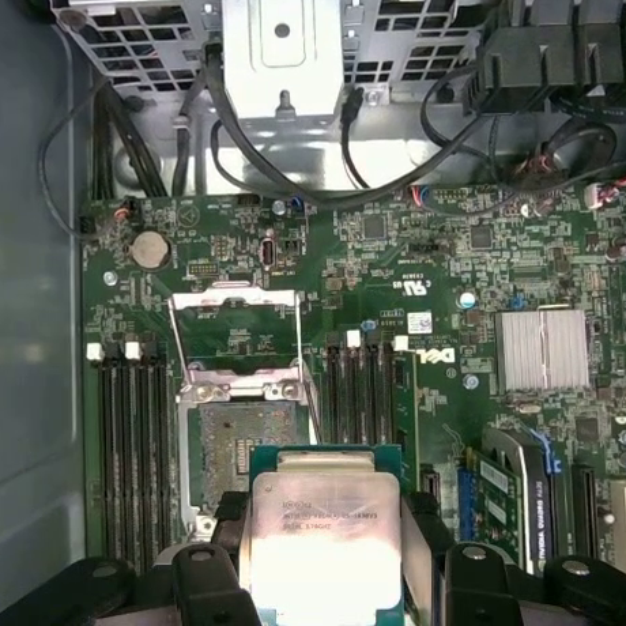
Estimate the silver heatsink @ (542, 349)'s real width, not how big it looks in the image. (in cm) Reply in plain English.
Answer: In reality, the silver heatsink @ (542, 349) is 4.7cm wide.
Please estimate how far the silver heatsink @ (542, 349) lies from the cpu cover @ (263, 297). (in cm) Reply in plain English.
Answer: The distance separating the silver heatsink @ (542, 349) and the cpu cover @ (263, 297) is roughly 15.0cm.
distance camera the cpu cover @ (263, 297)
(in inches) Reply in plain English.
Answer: The cpu cover @ (263, 297) sits 9.7in from the camera.
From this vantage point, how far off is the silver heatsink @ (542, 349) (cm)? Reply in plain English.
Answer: Looking through the camera, the silver heatsink @ (542, 349) is about 28.1cm away.
